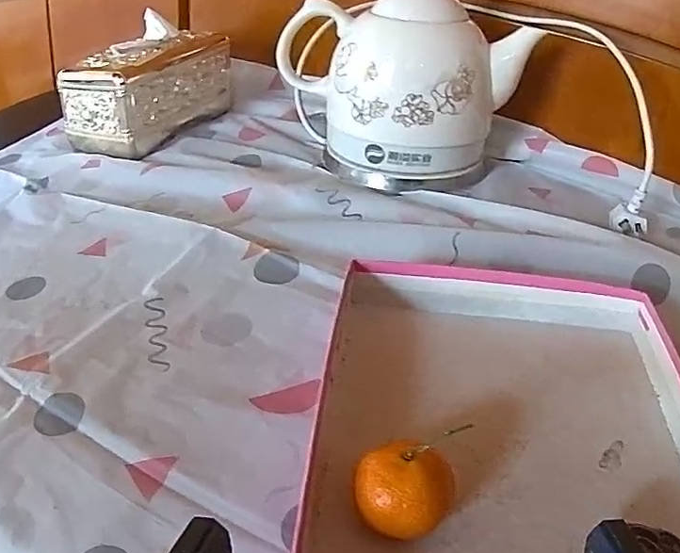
Pixel (656, 150) appears at a camera distance of 50.6 cm.
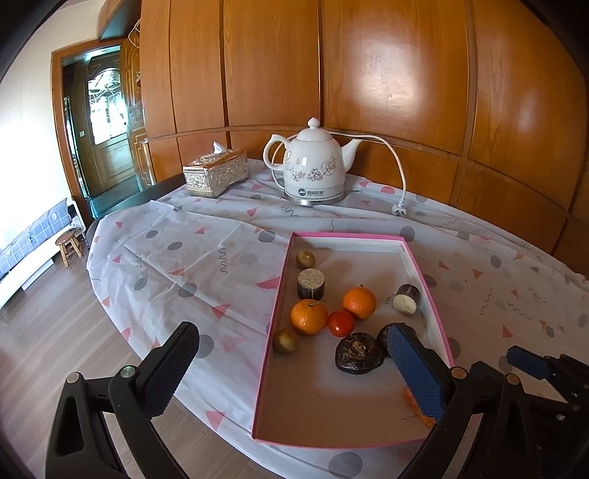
Pixel (383, 133) appears at a camera distance of 47.5 cm.
